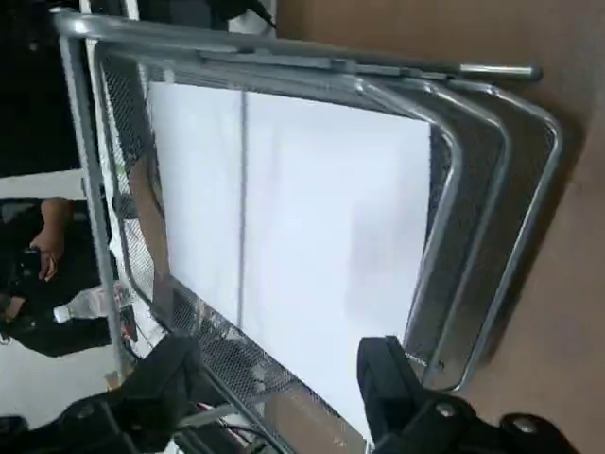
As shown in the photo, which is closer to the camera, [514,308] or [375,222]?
[375,222]

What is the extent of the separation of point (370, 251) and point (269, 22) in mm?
354

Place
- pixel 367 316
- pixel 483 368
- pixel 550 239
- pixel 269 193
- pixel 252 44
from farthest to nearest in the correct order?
1. pixel 483 368
2. pixel 550 239
3. pixel 269 193
4. pixel 367 316
5. pixel 252 44

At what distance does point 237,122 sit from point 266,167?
42 mm

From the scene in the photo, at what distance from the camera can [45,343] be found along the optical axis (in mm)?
1378

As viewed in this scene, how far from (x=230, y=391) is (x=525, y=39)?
1.195ft

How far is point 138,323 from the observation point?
112.3cm

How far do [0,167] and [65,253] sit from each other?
106.8cm

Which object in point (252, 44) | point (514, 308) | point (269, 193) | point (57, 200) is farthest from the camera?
point (57, 200)

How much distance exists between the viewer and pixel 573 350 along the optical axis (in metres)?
0.292

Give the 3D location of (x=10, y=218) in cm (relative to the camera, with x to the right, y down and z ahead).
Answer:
(-123.3, -5.4, 151.7)

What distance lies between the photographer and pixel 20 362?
3629 millimetres

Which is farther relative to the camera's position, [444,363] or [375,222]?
[444,363]

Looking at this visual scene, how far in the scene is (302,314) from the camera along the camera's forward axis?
0.270 meters

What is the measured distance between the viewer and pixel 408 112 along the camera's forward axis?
158 millimetres

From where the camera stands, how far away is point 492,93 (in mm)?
226

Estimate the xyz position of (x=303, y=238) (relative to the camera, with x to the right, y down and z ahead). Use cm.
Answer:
(-0.1, 0.5, 24.8)

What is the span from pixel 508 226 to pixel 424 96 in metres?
0.135

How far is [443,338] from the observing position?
0.256 metres

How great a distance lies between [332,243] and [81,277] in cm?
152.8

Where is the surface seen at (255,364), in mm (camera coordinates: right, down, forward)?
(-46, 124, 339)

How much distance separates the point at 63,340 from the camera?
141.4cm

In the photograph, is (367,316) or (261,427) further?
(261,427)
